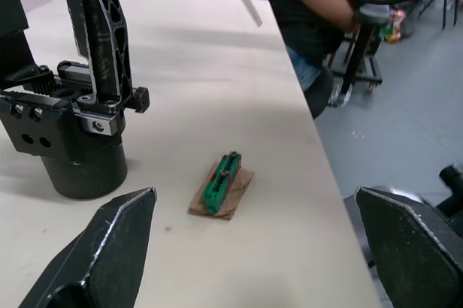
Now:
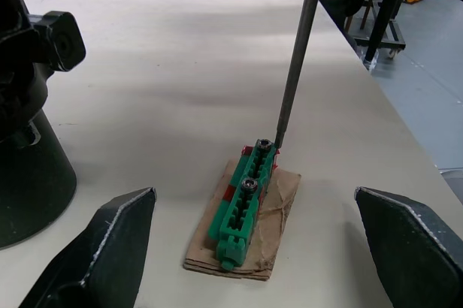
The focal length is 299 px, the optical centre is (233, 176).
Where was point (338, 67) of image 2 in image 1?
[290, 109]
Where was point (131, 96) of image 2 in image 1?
[155, 120]
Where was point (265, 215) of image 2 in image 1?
[232, 191]
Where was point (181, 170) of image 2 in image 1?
[187, 166]
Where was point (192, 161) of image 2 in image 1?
[193, 162]
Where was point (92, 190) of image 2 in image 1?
[137, 173]
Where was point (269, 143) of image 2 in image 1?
[236, 153]
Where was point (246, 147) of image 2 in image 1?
[224, 155]
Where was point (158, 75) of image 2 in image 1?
[172, 107]
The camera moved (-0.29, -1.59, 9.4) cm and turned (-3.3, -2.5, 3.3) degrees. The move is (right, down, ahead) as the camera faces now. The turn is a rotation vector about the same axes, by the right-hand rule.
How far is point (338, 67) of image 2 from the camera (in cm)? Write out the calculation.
Match in image 1: (290, 109)
Lens distortion: small
With the camera's turn undone = (290, 109) rotated by (3.3, 2.5, -3.3) degrees = (300, 86)
Parallax in x = 300 - 338 = -38 px
Pixels from centre = 300 - 233 = 67 px
Depth = (focal length × move right - pixels from centre × move ahead) / parallax = (299 × (-0.29) - 67 × 9.4) / (-38) = (-86.71 - 629.8) / (-38) = -716.51 / (-38) = 18.9 cm
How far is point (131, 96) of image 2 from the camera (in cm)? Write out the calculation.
Match in image 1: (155, 120)
Lens distortion: small
With the camera's turn undone = (155, 120) rotated by (3.3, 2.5, -3.3) degrees = (164, 107)
Parallax in x = 164 - 131 = 33 px
Pixels from centre = 164 - 233 = -69 px
Depth = (focal length × move right - pixels from centre × move ahead) / parallax = (299 × (-0.29) - (-69) × 9.4) / 33 = (-86.71 - (-648.6)) / 33 = 561.89 / 33 = 17.0 cm
